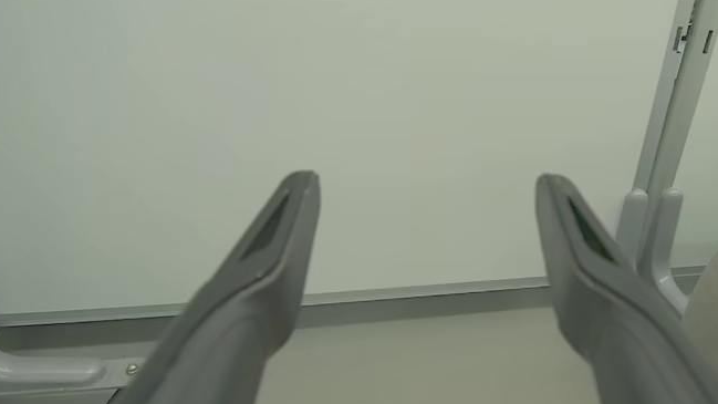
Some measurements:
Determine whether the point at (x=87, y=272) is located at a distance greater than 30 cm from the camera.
yes
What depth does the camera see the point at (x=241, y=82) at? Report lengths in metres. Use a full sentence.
The depth of the point at (x=241, y=82) is 0.665 m.
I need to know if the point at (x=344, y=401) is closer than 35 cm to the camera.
no
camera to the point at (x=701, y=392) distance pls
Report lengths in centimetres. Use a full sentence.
The estimated depth of the point at (x=701, y=392) from the camera is 6.4 cm.
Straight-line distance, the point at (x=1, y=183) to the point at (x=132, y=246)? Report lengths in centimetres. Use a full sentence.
In the real scene, the point at (x=1, y=183) and the point at (x=132, y=246) are separated by 16.7 cm, point to point.
